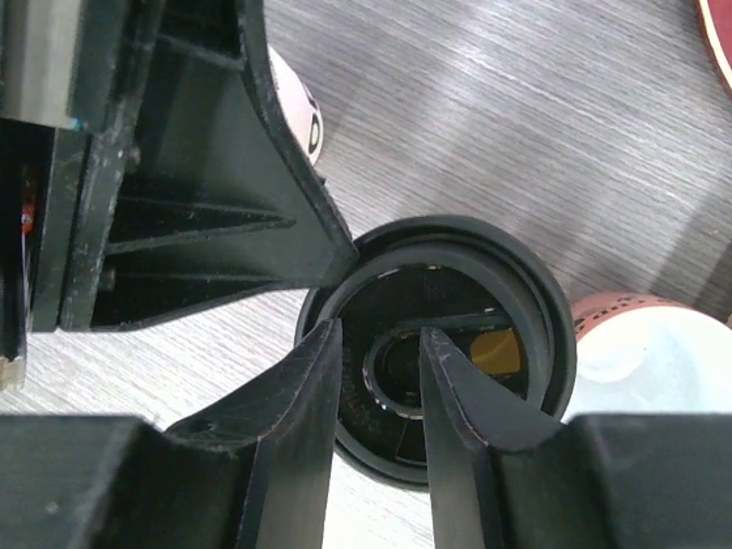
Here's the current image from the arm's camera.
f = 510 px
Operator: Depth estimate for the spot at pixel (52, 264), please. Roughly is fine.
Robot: around 9 centimetres
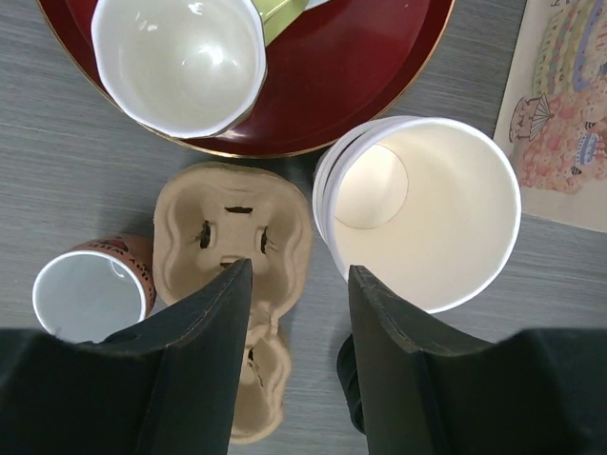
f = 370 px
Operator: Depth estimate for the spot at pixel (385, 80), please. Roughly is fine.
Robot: around 30 centimetres
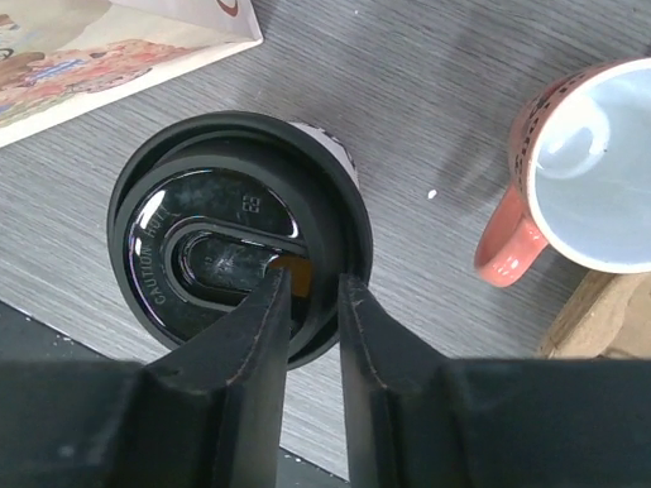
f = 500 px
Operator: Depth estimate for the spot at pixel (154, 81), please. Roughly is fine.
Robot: around 24 centimetres
